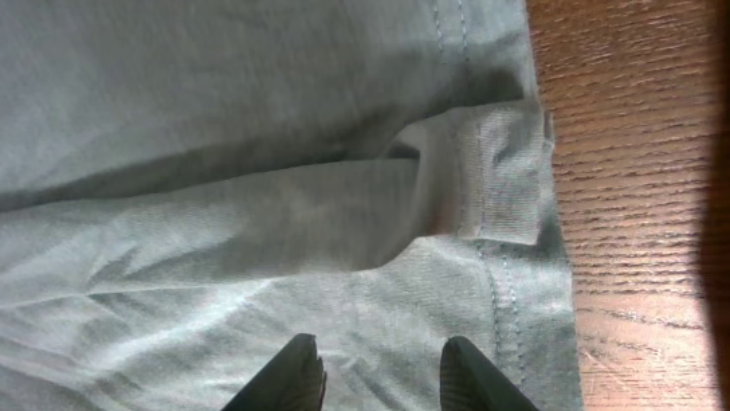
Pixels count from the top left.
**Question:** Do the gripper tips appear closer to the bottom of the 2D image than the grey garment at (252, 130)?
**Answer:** Yes.

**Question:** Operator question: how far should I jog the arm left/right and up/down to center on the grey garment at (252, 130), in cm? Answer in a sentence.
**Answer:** Shift it 3.7cm to the left and 3.6cm up.

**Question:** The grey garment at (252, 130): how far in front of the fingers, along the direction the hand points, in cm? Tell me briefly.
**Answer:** 5.0cm from the fingertips.

